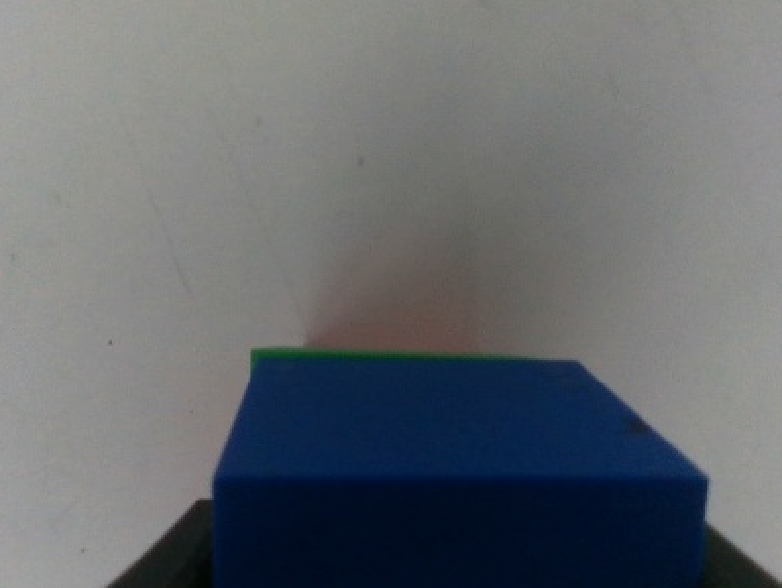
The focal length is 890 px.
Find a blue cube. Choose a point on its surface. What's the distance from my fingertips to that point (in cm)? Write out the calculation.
Where the fingertips would meet: at (424, 586), depth ~ 11.9 cm
Blue cube: at (458, 510), depth ~ 9.7 cm
Forward = object depth - fingertip depth = 9.7 - 11.9 = -2.2 cm
Right of the fingertips ~ 0.2 cm
Down from the fingertips ~ -1.4 cm
Distance = sqrt(forward**2 + right**2 + down**2) = sqrt((-2.2)**2 + 0.2**2 + (-1.4)**2) = 2.6 cm
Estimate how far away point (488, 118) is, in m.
0.244
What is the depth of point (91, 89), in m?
0.237
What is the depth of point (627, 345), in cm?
24.4
